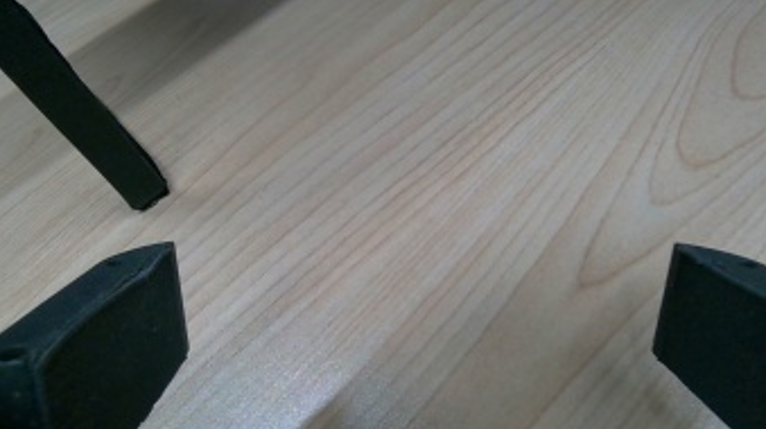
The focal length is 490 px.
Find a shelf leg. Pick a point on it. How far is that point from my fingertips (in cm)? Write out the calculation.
Where the fingertips would meet: at (410, 265), depth ≈ 11.4 cm
Shelf leg: at (59, 98), depth ≈ 16.2 cm
Ahead = object depth - fingertip depth = 16.2 - 11.4 = 4.8 cm
Right of the fingertips ≈ -11.2 cm
Down from the fingertips ≈ -5.3 cm
Straight-line distance = √(ahead² + right² + down²) = √(4.8² + (-11.2)² + (-5.3)²) = 13.3 cm
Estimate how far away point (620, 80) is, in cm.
18.7
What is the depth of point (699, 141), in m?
0.166
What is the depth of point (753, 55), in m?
0.182
